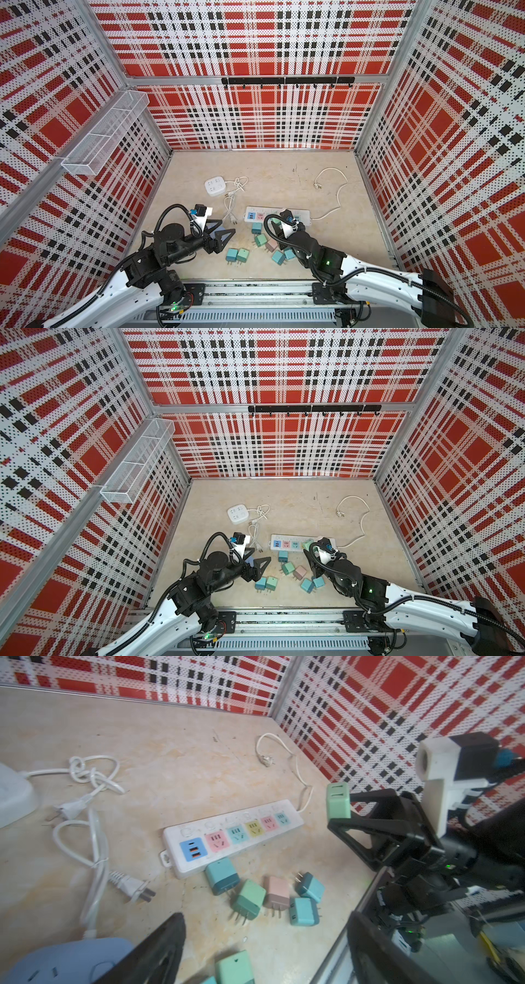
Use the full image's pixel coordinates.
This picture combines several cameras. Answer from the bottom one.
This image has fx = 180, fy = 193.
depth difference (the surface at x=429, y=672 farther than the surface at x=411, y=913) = 0.115m
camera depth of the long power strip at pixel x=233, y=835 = 0.344m
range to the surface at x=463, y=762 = 0.155m
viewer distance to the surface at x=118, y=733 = 0.403m
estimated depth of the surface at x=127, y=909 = 0.241m
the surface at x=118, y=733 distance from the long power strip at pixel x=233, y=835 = 0.336m
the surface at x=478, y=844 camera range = 0.205m
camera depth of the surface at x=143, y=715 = 0.473m
